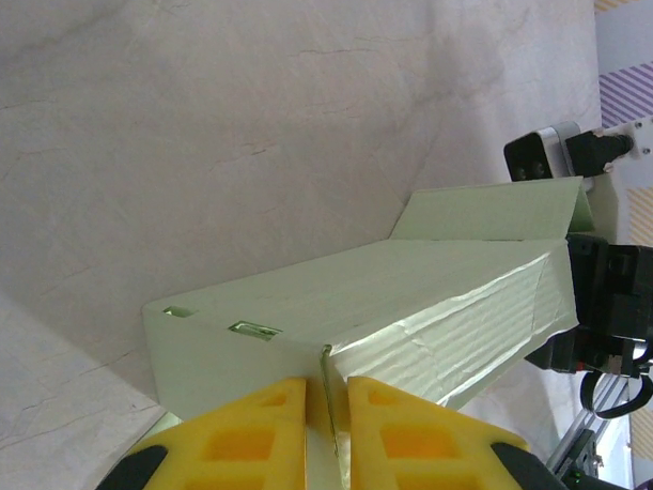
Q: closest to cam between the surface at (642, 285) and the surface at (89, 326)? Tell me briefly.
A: the surface at (89, 326)
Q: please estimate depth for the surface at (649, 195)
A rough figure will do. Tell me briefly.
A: Its depth is about 619 mm.
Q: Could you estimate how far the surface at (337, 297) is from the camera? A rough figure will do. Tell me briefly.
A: It's 132 mm away.
